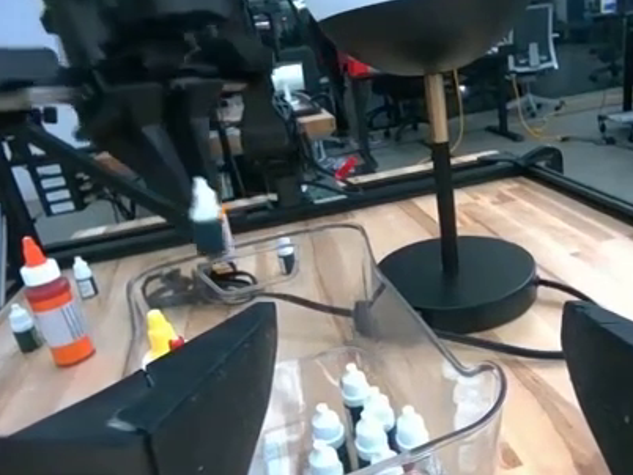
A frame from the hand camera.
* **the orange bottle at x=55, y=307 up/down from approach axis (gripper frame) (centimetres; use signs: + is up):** -14.9
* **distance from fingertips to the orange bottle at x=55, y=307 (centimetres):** 44.8
